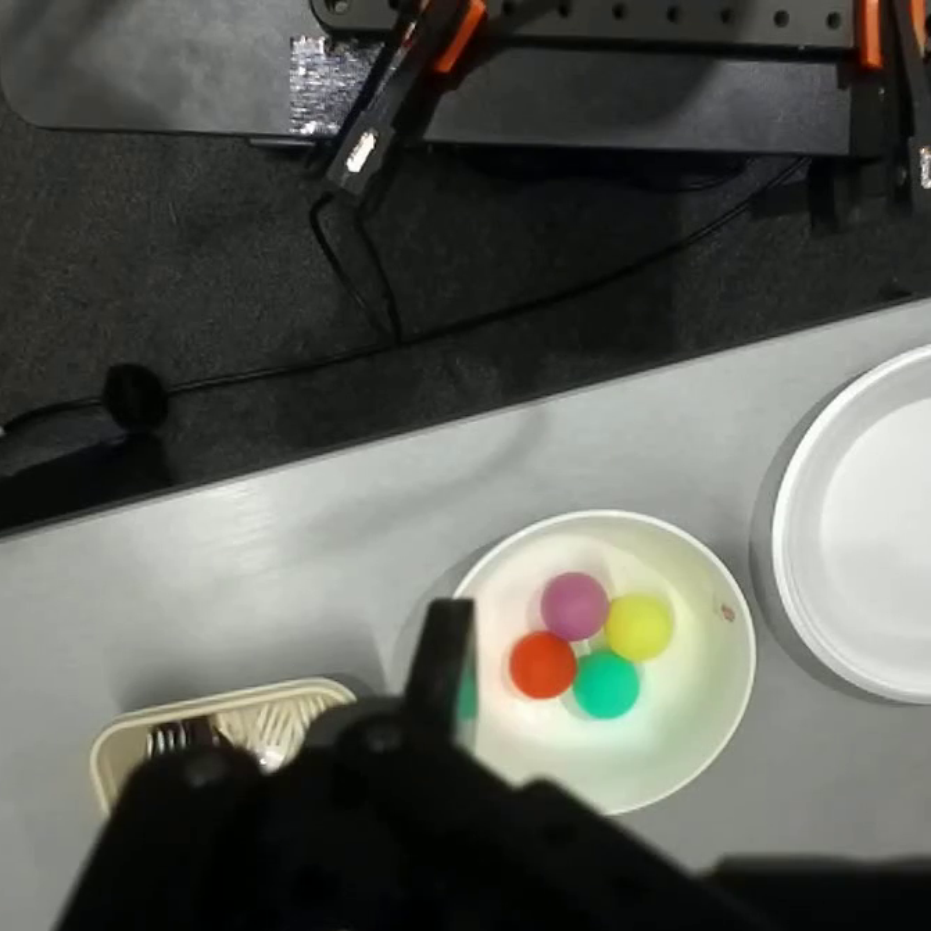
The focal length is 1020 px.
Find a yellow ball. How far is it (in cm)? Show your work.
Pixel: (637, 626)
Endpoints: (638, 593), (638, 662)
Size in the image = 662 - 593 = 69 px
Physical size ≈ 4.0 cm
Depth = focal length * physical size / size in the image = 1020 * 4.0 / 69 = 59.1 cm
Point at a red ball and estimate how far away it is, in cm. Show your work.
Pixel: (541, 663)
Endpoints: (508, 665), (576, 665)
Size in the image = 576 - 508 = 68 px
Physical size ≈ 4.1 cm
Depth = focal length * physical size / size in the image = 1020 * 4.1 / 68 = 61.5 cm
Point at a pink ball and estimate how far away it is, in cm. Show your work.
Pixel: (573, 607)
Endpoints: (539, 607), (608, 607)
Size in the image = 608 - 539 = 69 px
Physical size ≈ 4.1 cm
Depth = focal length * physical size / size in the image = 1020 * 4.1 / 69 = 60.6 cm
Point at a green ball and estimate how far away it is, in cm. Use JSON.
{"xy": [605, 684], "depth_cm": 60.3}
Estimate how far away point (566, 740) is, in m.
0.622
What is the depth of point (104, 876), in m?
0.093
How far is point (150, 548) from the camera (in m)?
0.592
